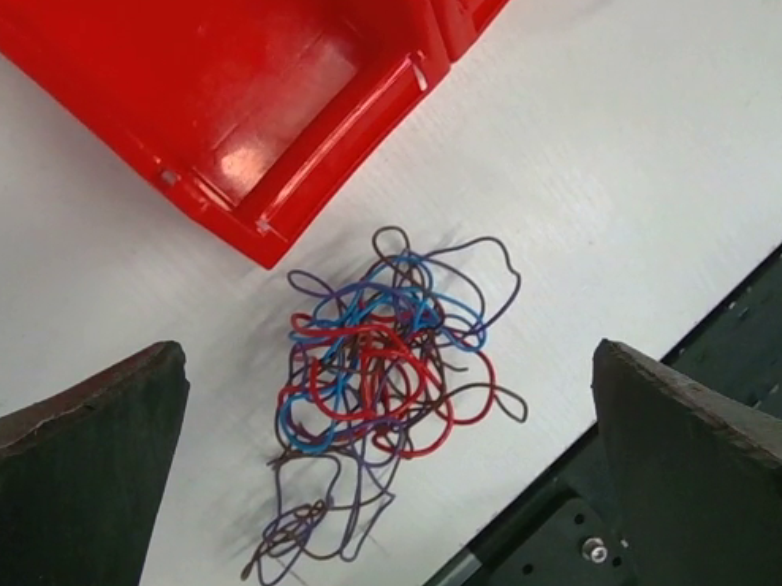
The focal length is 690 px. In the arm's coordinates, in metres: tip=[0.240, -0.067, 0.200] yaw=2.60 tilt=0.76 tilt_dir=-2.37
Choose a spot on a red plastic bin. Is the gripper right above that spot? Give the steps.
Red plastic bin: at (230, 18)
Going straight down, the gripper lands at: (308, 257)
Offset right in the picture ≈ -0.034 m
Offset up in the picture ≈ 0.108 m
Picture right, in the arm's axes = (cos(yaw), sin(yaw)) = (cos(2.60), sin(2.60)) = (-0.857, 0.516)
Picture up, in the arm's axes = (-sin(yaw), cos(yaw)) = (-0.516, -0.857)
Move = offset right × picture right + offset up × picture up = -0.034 × (-0.857, 0.516) + 0.108 × (-0.516, -0.857) = (-0.027, -0.110) m
New position = tip + move = (0.240, -0.067) + (-0.027, -0.110) = (0.213, -0.177) m
Length of the move = √((-0.027)² + (-0.110)²) = 0.113 m
Lined up (within 0.02 m)? 0.113 ≥ 0.02, so no
